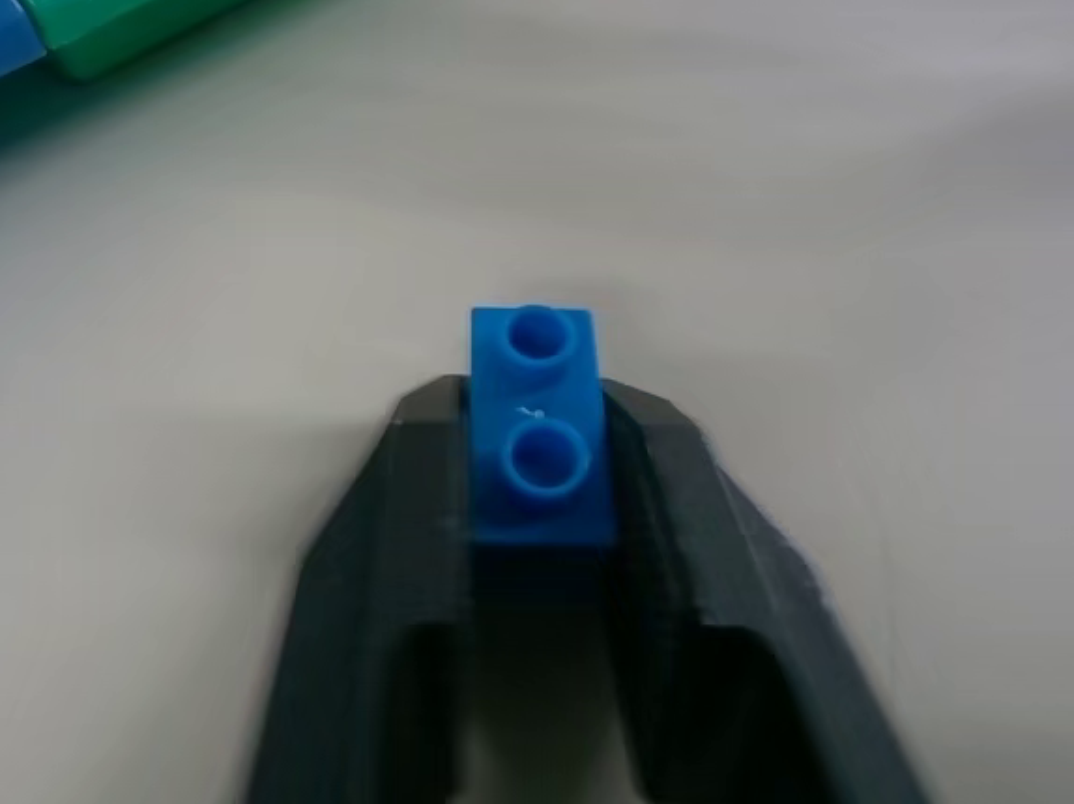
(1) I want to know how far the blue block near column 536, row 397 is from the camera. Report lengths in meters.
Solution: Around 0.084 m.
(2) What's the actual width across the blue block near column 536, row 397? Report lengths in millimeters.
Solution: Around 15 mm.
